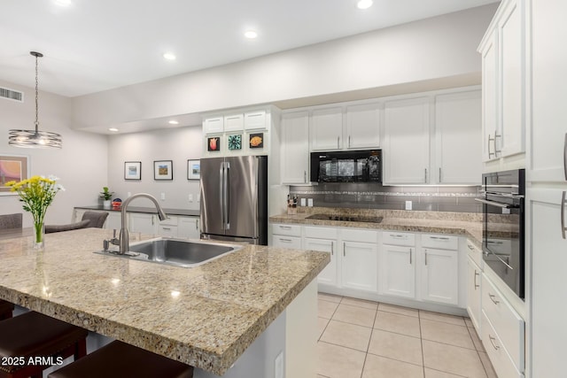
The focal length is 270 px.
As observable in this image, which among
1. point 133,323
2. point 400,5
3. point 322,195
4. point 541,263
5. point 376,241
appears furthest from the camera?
point 322,195

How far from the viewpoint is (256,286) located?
1123 mm

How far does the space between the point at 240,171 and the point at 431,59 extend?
7.97ft

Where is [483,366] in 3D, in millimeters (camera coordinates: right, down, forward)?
(1496, 1327, 2055)

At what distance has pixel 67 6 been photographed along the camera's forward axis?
2527mm

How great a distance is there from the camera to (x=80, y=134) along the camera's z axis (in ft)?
17.3

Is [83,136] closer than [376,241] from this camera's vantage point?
No

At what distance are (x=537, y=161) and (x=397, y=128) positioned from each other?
2.03 metres

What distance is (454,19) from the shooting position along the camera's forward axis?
262 cm

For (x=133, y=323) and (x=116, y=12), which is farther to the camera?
(x=116, y=12)

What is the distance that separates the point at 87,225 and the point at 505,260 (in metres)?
4.20

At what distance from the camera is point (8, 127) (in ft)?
14.0

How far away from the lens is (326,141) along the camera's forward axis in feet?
11.7

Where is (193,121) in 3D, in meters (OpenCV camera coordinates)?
(-1.48, -1.11, 4.52)

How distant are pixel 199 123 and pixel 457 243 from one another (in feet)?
13.3

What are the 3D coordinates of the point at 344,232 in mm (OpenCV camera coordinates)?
(712, 509, 3217)

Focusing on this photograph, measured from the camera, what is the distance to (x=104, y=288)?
1095 millimetres

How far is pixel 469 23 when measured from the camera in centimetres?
257

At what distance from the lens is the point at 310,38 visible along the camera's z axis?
10.1 ft

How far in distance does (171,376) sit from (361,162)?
288 cm

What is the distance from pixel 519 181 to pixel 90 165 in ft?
21.2

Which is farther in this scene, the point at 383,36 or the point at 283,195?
the point at 283,195

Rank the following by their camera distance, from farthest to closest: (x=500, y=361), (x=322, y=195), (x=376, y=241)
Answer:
1. (x=322, y=195)
2. (x=376, y=241)
3. (x=500, y=361)
